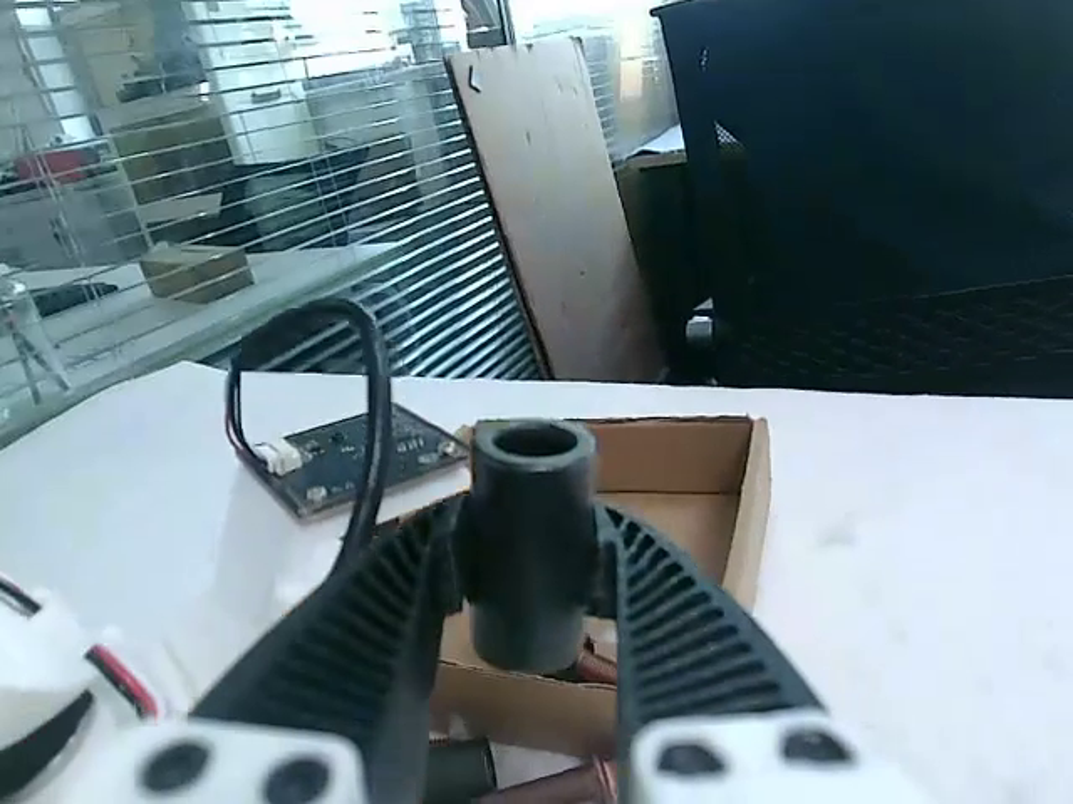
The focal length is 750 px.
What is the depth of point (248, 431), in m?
0.516
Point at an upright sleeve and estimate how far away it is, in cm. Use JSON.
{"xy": [532, 478], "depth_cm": 11.0}
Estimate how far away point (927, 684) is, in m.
0.249
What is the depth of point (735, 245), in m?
0.738
